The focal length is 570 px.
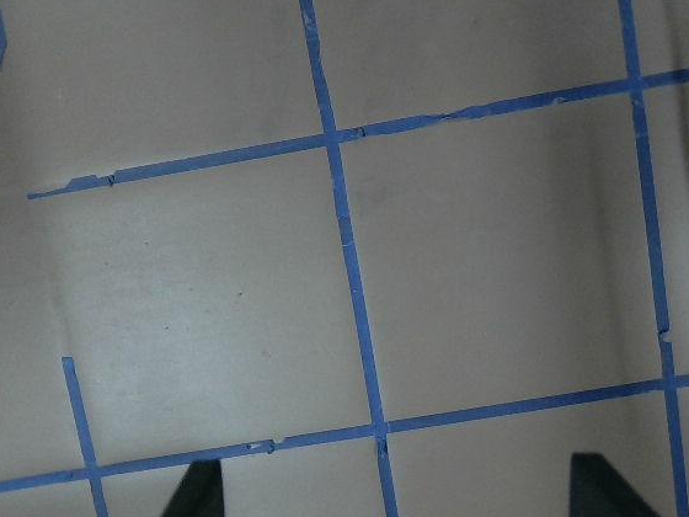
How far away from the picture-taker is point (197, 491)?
0.128 m

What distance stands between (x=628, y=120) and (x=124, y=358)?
0.447 meters

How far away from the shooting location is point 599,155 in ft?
1.462

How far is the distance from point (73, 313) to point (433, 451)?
0.320 m

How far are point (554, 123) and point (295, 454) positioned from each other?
1.115 ft

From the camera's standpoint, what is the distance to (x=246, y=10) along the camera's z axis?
446 mm

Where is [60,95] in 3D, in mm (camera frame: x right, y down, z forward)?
(-225, -130, 457)

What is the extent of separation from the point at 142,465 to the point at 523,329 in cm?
33.8

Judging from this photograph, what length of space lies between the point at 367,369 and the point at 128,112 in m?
0.281

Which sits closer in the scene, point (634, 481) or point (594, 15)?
point (594, 15)

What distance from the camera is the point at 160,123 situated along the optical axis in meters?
0.457

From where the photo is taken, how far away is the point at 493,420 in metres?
0.470

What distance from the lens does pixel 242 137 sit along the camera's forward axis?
45.5 cm

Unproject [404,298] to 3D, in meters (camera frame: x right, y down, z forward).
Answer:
(0.048, 0.032, 0.463)

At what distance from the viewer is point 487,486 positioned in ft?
1.560

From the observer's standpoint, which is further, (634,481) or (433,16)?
(634,481)

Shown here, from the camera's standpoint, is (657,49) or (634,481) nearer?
(657,49)

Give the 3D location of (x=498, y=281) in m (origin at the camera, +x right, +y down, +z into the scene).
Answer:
(0.124, 0.018, 0.458)

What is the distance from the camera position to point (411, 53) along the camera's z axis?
444mm

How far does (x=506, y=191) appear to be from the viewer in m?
0.451

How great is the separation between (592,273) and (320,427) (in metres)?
0.254
